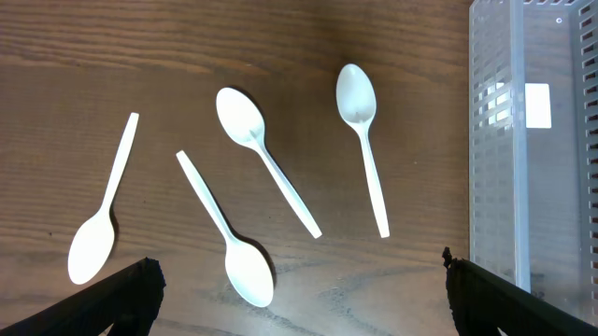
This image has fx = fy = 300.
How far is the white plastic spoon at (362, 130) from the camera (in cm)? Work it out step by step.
Physical span ≈ 17.0 cm
Edge pixels: (349, 65), (383, 237)
Span in the image = √((383 - 349)² + (237 - 65)²) = 175 px
Depth = focal length · physical span / span in the image = 300 · 17.0 / 175 = 29.1 cm
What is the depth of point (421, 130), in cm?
30.1
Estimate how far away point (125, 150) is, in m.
0.306
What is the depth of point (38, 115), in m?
0.311
